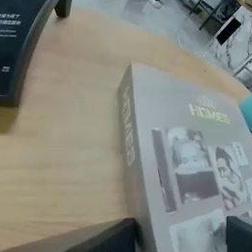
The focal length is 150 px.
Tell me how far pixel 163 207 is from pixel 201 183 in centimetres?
3.8

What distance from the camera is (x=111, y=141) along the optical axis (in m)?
0.14

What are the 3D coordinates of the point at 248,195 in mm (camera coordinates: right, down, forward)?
(112, 66, 96)

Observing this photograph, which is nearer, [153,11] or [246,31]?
[246,31]

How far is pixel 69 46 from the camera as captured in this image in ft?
0.61

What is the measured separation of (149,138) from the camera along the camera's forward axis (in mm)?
103

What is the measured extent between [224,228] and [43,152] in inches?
5.87

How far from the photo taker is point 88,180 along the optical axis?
112 millimetres

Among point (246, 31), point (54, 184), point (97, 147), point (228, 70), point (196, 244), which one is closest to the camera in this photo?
point (196, 244)

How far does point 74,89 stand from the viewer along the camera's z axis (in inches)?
6.03

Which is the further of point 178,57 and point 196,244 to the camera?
point 178,57

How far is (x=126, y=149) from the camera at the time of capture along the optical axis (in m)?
0.12

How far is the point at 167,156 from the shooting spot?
0.10 metres

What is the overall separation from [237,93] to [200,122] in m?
0.28

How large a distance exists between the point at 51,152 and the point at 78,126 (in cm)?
3.2

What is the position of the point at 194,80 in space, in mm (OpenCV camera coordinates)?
(119, -86, 244)

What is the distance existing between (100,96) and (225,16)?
353.3 cm

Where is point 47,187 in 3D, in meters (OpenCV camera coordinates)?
(-0.058, 0.041, 0.102)

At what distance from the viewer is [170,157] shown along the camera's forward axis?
0.323ft

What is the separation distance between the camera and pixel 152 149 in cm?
9.9

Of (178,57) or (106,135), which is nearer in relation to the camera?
(106,135)

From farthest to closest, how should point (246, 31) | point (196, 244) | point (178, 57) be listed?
point (246, 31) > point (178, 57) > point (196, 244)

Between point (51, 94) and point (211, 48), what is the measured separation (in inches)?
95.58
